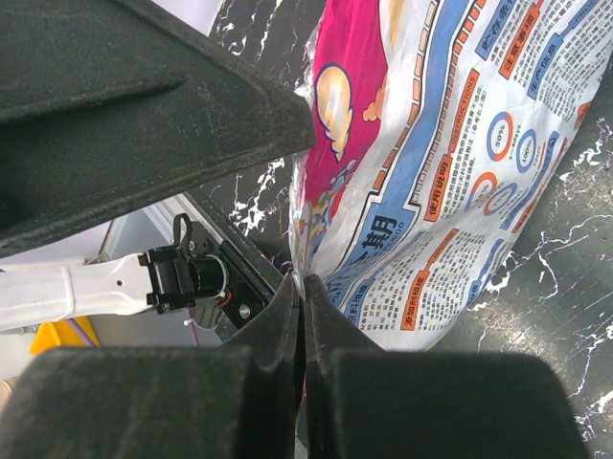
Prompt: Estimate the camera's range to point 453,36. Use centimetres.
Response: 16.5 centimetres

Prompt: Out of point 267,164 and point 549,217, which is closer in?
Response: Point 549,217

Prompt: Estimate the camera's range to point 538,172. Use centimetres.
Response: 25.8 centimetres

Prompt: What's the distance from my viewpoint to point 103,145 in centimetres?
Response: 7.7 centimetres

Prompt: How far away from the viewer does point 406,39 sit in centimetres?
Response: 14.4 centimetres

Prompt: Estimate depth: point 389,233. Use centimetres.
Response: 17.6 centimetres

